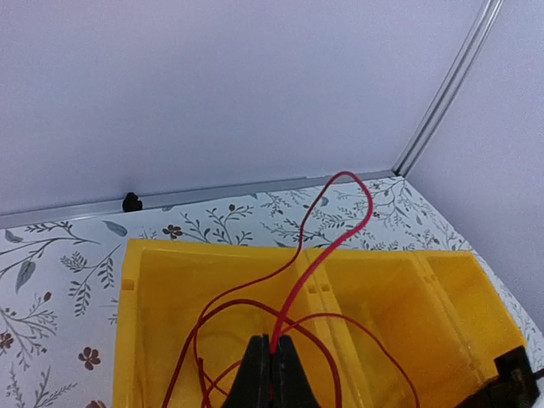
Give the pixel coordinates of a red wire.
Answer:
[294, 293]

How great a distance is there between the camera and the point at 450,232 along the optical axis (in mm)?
475

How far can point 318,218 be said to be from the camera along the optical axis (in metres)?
0.371

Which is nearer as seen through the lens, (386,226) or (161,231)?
(161,231)

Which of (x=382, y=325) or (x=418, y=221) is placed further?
(x=418, y=221)

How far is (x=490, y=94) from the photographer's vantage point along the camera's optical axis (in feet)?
1.446

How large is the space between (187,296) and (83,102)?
0.190 meters

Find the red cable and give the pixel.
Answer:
[343, 173]

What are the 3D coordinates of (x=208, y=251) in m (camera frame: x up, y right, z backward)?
(-0.032, -0.038, -0.176)

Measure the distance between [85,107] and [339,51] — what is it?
29.2 cm

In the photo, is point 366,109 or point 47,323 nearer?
point 47,323

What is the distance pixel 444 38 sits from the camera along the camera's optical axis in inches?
15.81

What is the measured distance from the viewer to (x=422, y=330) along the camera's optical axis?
0.690 ft

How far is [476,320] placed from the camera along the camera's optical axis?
0.255m

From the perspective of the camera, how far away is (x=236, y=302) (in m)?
0.191

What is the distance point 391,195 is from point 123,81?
45.5 cm

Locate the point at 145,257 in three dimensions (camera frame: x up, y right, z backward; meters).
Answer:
(-0.035, -0.074, -0.160)

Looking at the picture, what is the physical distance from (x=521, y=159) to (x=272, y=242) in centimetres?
50.9

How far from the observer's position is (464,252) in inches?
11.32
